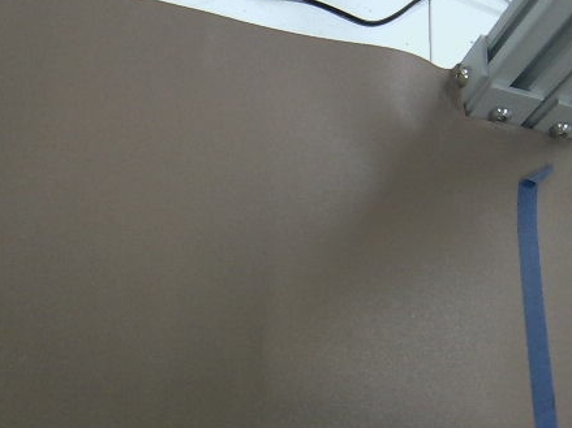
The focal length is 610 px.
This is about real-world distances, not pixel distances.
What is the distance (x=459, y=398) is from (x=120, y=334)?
129 millimetres

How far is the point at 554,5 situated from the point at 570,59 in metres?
0.03

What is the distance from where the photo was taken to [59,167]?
236 mm

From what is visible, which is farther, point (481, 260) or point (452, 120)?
point (452, 120)

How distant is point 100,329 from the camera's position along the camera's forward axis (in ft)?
0.69

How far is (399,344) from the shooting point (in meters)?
0.23

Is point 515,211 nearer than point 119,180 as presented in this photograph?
No

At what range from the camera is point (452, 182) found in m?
0.28

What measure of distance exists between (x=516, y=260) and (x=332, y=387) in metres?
0.11

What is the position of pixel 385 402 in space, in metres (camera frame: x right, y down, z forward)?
(0.036, 0.070, 0.222)

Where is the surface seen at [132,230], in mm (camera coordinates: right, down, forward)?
(-59, 7, 230)

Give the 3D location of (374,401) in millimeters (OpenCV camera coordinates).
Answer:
(32, 69, 221)

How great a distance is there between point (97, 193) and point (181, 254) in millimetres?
41

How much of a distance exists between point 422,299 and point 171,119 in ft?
0.43

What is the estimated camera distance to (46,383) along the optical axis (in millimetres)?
196

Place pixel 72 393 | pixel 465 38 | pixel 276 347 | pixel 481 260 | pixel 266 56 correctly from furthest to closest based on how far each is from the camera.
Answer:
pixel 465 38
pixel 266 56
pixel 481 260
pixel 276 347
pixel 72 393

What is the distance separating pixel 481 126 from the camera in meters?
0.30

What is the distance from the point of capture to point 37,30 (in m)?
0.27

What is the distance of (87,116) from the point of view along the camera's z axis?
0.25 meters

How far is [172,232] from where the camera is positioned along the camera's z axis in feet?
0.77

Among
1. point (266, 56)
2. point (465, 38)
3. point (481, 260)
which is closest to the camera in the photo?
point (481, 260)

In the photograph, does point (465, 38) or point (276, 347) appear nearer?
point (276, 347)

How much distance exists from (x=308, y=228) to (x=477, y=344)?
0.08 m
